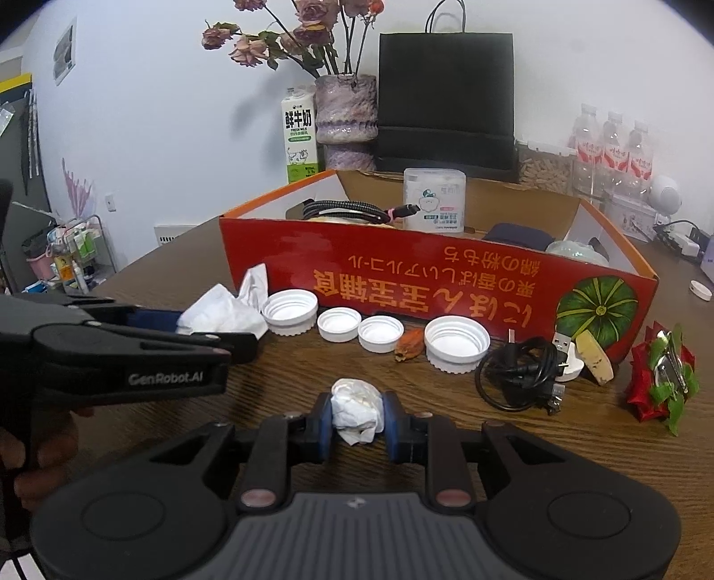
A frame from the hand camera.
closer to viewer the spot at pixel [222, 453] vs the spot at pixel [382, 162]	the spot at pixel [222, 453]
camera depth of the spot at pixel [131, 498]	5 cm
larger camera distance the spot at pixel [97, 173] or the spot at pixel [396, 307]	the spot at pixel [97, 173]
estimated depth of the spot at pixel [438, 470]	7 cm
sensor-to-spot at pixel [424, 273] distance	21 cm
